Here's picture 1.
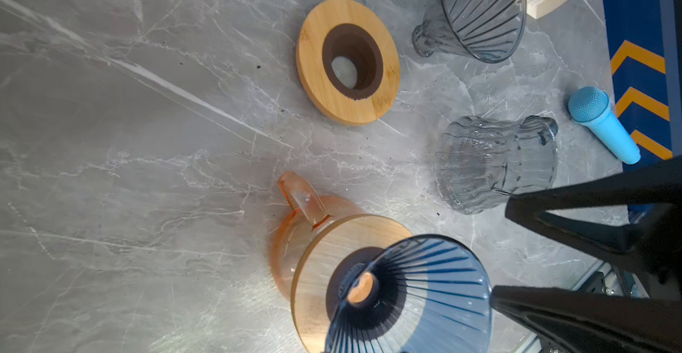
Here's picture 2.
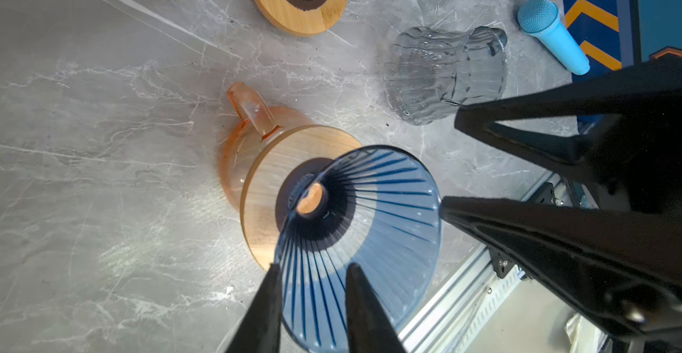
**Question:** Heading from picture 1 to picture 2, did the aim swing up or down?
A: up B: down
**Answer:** B: down

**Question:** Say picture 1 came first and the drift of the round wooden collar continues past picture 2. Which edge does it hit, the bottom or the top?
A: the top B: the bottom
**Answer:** A: the top

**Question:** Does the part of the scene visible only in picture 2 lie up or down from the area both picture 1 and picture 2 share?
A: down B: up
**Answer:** A: down

